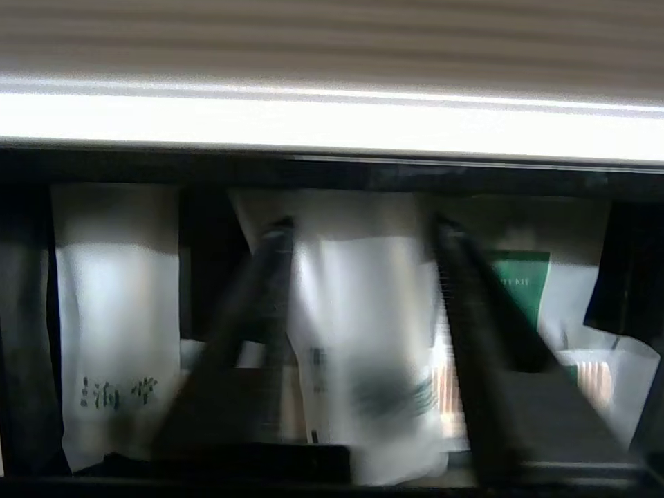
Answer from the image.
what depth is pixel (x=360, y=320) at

12.9 centimeters.

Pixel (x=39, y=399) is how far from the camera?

13.1 centimeters.

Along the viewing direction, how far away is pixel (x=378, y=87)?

9.5 centimeters.

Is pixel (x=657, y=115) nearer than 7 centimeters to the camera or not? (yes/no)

No.

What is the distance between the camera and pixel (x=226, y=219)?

14.3 centimeters.

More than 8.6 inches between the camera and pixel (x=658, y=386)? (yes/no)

No.

